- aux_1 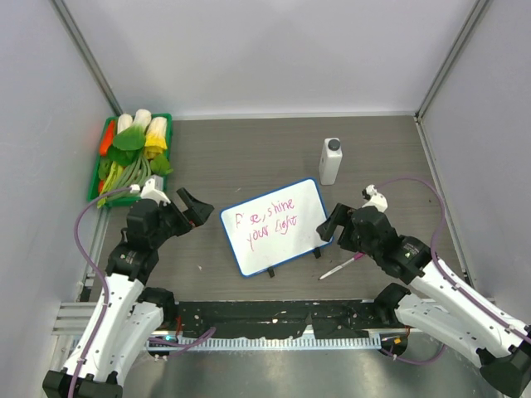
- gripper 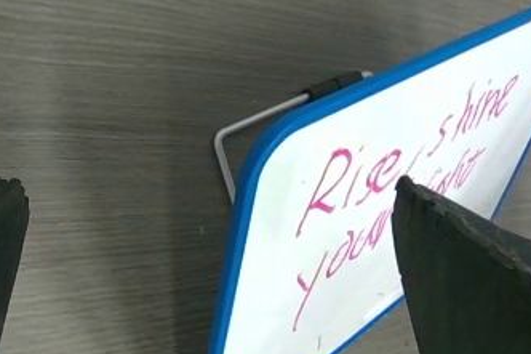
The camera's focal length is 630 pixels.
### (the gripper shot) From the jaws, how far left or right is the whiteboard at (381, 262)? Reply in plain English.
My estimate is 9.3cm right.

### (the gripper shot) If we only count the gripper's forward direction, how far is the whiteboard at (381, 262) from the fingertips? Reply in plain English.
8.0cm or so.

